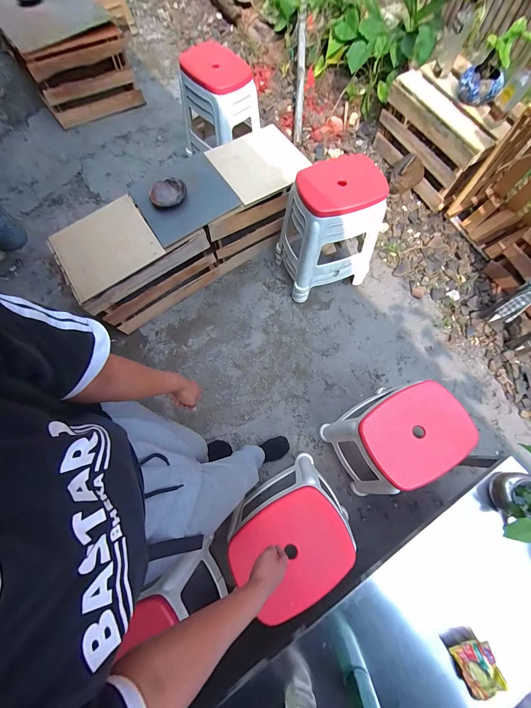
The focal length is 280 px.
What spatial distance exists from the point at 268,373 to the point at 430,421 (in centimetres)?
72.5

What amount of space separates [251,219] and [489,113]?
1.14 meters

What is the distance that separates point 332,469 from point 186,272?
1108 mm

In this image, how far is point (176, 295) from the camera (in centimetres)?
142.0

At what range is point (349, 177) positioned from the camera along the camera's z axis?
1.02 m

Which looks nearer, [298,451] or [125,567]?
[125,567]

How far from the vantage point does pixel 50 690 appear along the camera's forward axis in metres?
0.19

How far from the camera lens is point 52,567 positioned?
20.0 cm

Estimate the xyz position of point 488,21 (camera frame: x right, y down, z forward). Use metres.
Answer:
(1.378, -2.064, 1.682)

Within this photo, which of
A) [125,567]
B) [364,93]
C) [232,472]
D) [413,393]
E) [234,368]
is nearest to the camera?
[125,567]

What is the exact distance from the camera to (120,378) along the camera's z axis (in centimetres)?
44.4

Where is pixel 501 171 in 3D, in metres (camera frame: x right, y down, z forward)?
(1.169, -0.907, 1.359)

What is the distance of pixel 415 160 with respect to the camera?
141.7cm

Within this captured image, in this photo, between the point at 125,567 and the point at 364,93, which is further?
the point at 364,93

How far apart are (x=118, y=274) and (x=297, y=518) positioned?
3.783ft

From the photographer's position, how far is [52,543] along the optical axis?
0.677ft

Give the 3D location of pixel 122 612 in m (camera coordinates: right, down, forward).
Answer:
(-0.130, 0.234, 0.261)

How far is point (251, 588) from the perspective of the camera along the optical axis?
0.51 meters

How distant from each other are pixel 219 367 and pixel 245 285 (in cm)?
46.3

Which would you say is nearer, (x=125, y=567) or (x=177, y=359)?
(x=125, y=567)

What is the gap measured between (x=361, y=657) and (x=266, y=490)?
0.51 metres

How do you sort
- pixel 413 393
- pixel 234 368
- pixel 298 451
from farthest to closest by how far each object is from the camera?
1. pixel 234 368
2. pixel 298 451
3. pixel 413 393

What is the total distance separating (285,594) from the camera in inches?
29.98
